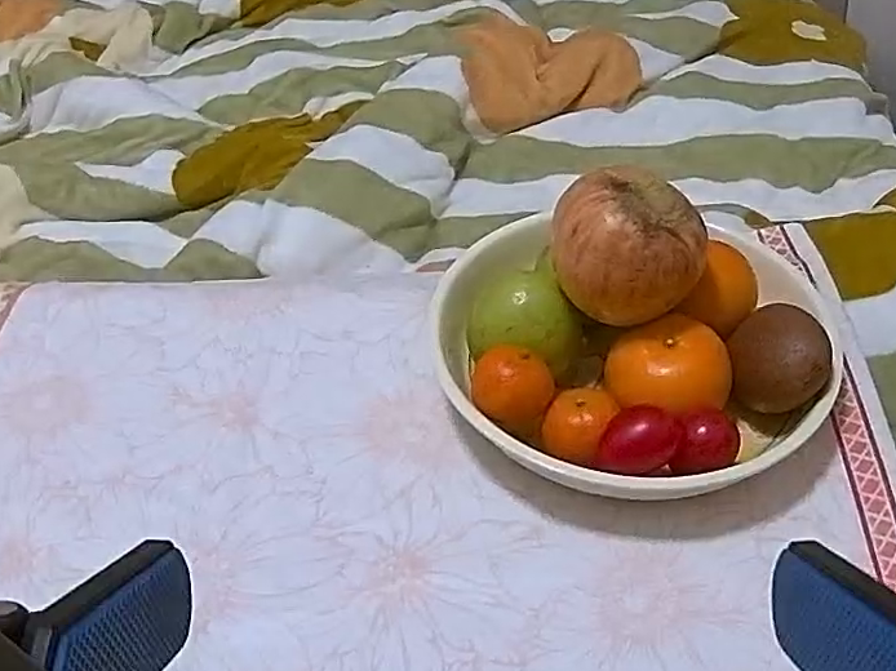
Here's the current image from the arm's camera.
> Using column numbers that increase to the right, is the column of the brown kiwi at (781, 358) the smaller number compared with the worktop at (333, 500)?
no
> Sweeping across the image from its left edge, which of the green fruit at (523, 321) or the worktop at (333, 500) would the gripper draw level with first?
the worktop
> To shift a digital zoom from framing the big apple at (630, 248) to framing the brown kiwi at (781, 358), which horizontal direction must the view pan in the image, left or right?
right
